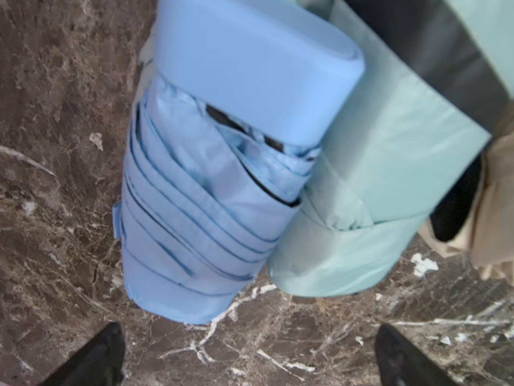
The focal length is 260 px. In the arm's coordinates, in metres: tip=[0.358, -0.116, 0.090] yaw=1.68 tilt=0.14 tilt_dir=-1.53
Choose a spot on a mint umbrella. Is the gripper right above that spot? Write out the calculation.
Mint umbrella: pixel (368, 198)
Spot straight below the gripper: (265, 215)
Gap right in the image: about 0.040 m
Gap up in the image: about 0.043 m
Image right, in the arm's axes = (cos(yaw), sin(yaw)) = (cos(1.68), sin(1.68)) = (-0.109, 0.994)
Image up, in the arm's axes = (-sin(yaw), cos(yaw)) = (-0.994, -0.109)
Move = gap right * image right + gap up * image up = 0.040 * (-0.109, 0.994) + 0.043 * (-0.994, -0.109) = (-0.047, 0.035) m
Target = tip + move = (0.358, -0.116) + (-0.047, 0.035) = (0.311, -0.081) m
Length of the move = sqrt((-0.047)^2 + 0.035^2) = 0.059 m
Lined up (within 0.02 m)? 0.059 >= 0.02, so no
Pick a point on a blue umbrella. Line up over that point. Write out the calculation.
Blue umbrella: pixel (206, 206)
Spot straight below the gripper: (265, 215)
Gap right in the image: about -0.015 m
Gap up in the image: about 0.044 m
Image right, in the arm's axes = (cos(yaw), sin(yaw)) = (cos(1.68), sin(1.68)) = (-0.109, 0.994)
Image up, in the arm's axes = (-sin(yaw), cos(yaw)) = (-0.994, -0.109)
Move = gap right * image right + gap up * image up = -0.015 * (-0.109, 0.994) + 0.044 * (-0.994, -0.109) = (-0.042, -0.020) m
Target = tip + move = (0.358, -0.116) + (-0.042, -0.020) = (0.316, -0.136) m
Length of the move = sqrt((-0.042)^2 + (-0.020)^2) = 0.047 m
Lined up to begin with (within 0.02 m)? 0.047 >= 0.02, so no
